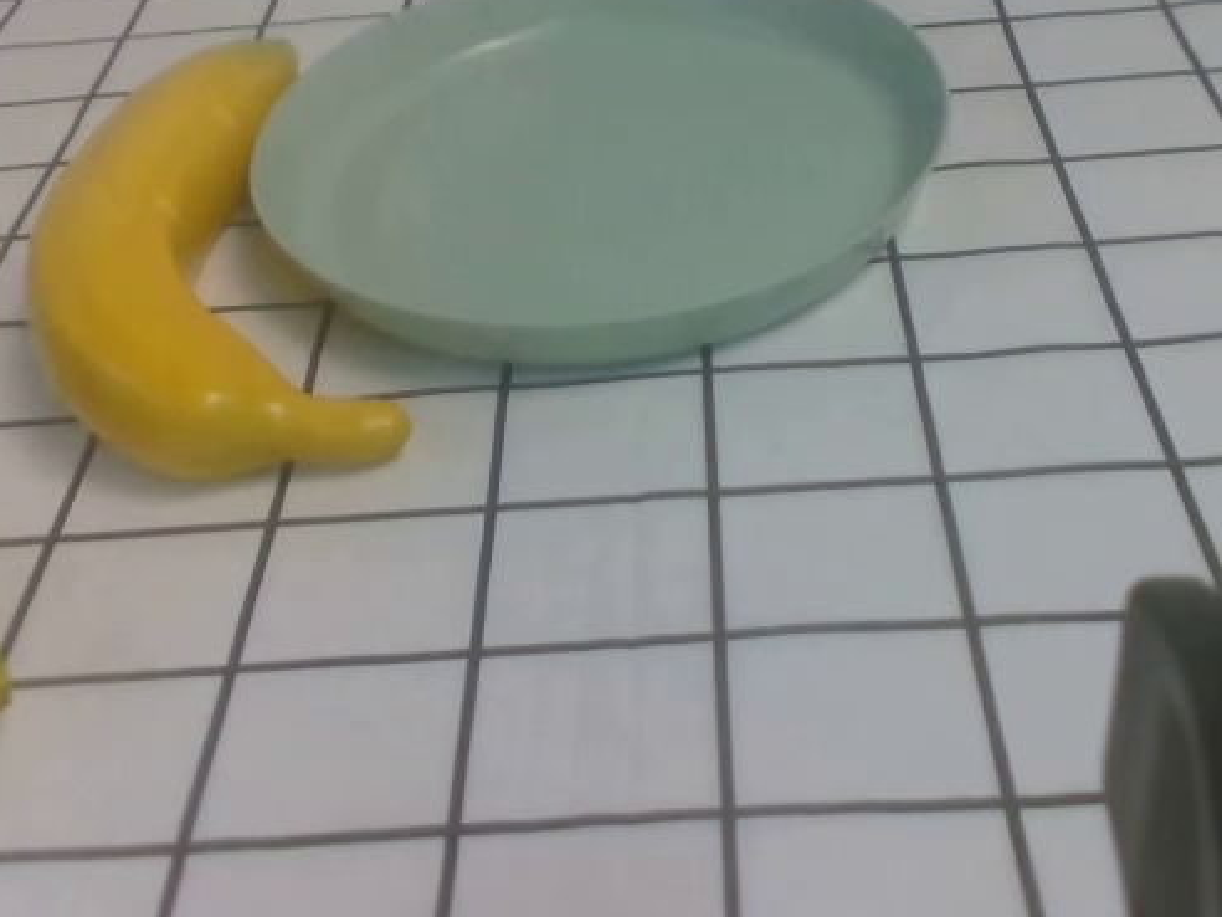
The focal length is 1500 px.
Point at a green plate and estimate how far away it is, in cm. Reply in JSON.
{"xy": [597, 135], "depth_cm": 44.2}
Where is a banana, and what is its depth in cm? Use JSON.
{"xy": [135, 309], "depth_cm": 34.7}
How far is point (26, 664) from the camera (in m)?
0.311
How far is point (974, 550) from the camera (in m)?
0.309
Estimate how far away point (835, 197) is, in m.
0.406
